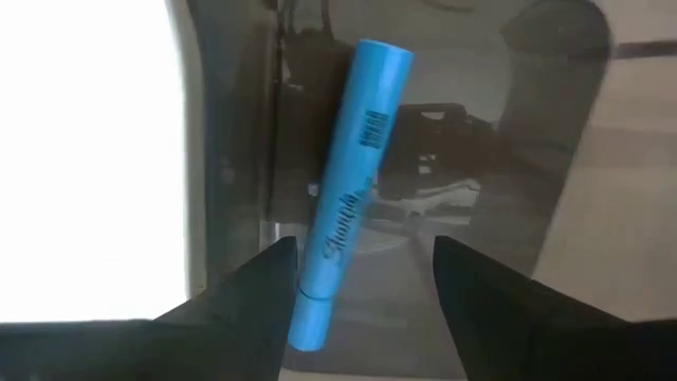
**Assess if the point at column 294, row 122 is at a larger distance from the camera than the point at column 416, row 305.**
no

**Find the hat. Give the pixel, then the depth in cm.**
no hat in view

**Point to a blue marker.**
column 344, row 181

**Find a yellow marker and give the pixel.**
not visible

